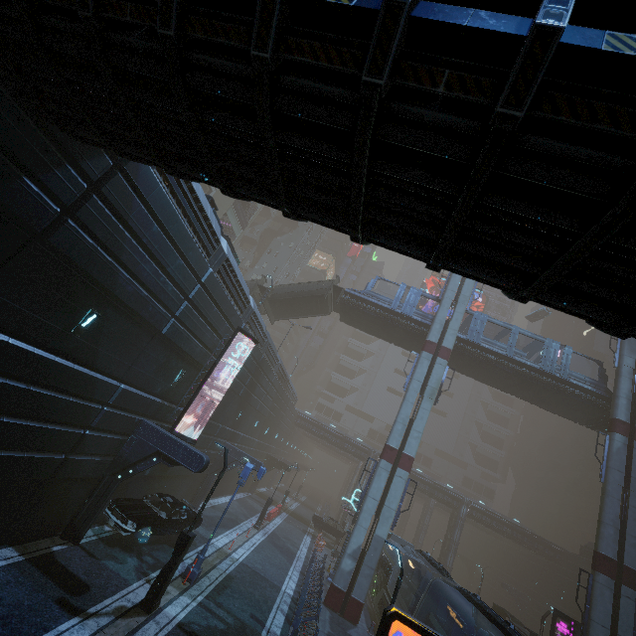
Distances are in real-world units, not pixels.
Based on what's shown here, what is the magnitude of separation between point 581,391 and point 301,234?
47924 millimetres

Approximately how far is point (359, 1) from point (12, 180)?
7841 millimetres

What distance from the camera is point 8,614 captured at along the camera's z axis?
832 centimetres

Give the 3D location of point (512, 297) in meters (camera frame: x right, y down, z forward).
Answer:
(2.96, -0.31, 4.84)

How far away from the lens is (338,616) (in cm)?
1884

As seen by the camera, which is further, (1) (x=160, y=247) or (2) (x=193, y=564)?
(2) (x=193, y=564)

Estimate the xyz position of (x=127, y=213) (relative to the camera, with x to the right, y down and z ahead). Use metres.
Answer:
(-5.73, -3.16, 9.58)

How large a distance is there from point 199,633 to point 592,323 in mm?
15462

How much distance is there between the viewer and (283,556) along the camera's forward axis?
23750 mm

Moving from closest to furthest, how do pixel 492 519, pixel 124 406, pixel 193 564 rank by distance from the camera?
pixel 124 406, pixel 193 564, pixel 492 519

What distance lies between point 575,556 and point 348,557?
38.0 m

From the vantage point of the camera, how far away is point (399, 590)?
20.7 m

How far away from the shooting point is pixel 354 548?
20375 millimetres

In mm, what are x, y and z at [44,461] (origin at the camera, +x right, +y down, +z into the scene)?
(-8939, 4688, 10383)

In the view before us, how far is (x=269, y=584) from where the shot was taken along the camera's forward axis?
18.1 m

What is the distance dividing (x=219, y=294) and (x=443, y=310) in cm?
1951

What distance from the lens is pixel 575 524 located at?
60781 mm

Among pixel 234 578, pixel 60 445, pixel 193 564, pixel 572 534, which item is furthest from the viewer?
pixel 572 534

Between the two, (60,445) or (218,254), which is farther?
(218,254)

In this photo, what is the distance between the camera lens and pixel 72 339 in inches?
386

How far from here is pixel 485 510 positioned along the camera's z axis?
4331 centimetres

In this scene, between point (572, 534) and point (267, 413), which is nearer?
point (267, 413)

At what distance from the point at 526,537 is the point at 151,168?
5711 cm
